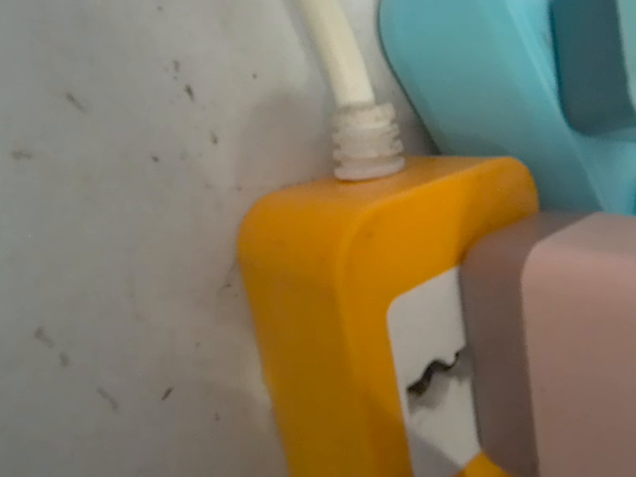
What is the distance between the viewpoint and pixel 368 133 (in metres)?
0.096

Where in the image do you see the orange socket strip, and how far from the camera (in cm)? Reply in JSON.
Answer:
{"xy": [315, 296], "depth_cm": 8.1}

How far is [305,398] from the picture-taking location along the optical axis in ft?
0.304

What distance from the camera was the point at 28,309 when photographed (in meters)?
0.084

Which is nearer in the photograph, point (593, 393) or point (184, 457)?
point (593, 393)

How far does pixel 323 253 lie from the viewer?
3.11 inches

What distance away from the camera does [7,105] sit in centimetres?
8.1

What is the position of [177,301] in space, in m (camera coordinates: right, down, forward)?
(-0.023, 0.010, 0.095)

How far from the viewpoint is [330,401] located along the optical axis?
86mm

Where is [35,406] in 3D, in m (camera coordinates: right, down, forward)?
(-0.040, 0.023, 0.086)

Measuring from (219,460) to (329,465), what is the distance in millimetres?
22

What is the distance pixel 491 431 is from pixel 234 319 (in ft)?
0.163

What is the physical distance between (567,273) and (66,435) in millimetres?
78

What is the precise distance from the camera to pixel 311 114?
0.347ft

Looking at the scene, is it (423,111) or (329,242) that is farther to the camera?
(423,111)

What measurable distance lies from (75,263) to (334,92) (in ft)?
0.177

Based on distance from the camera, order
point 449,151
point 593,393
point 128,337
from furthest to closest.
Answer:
point 449,151
point 128,337
point 593,393

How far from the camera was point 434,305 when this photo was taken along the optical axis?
0.280 feet
